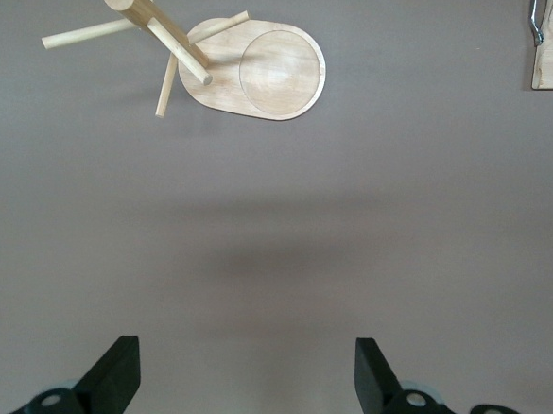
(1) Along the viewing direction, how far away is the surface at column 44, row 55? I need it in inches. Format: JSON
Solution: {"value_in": 21.4}
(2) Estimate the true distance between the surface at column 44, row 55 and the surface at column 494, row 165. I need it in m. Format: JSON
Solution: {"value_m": 0.713}
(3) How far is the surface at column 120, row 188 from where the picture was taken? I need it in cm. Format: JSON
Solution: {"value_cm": 58.8}
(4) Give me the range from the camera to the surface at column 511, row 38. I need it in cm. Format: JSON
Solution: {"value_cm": 53.5}
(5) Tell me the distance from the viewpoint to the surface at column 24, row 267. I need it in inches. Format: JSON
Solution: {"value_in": 24.3}
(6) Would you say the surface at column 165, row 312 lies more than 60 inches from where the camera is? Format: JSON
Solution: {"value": false}
